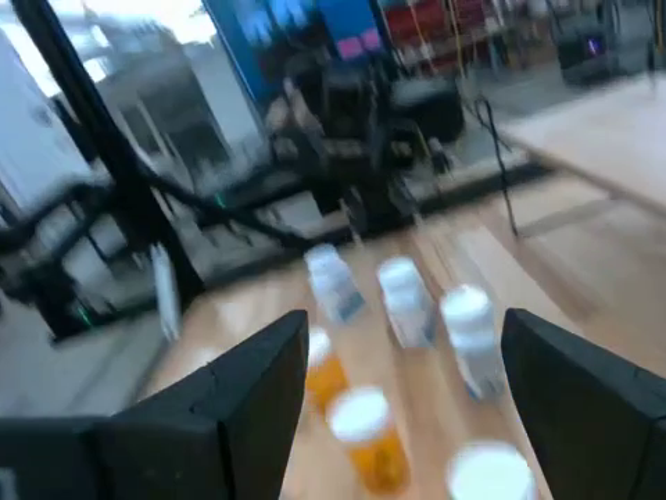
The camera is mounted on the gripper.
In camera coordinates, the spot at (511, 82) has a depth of 413 cm.
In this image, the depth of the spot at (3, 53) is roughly 329 cm.
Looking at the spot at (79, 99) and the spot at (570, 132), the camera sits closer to the spot at (570, 132).
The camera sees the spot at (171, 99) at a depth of 337 cm.
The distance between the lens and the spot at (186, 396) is 7 cm.
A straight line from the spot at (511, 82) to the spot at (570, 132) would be 423 cm long.
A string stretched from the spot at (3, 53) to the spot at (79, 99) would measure 340 cm.
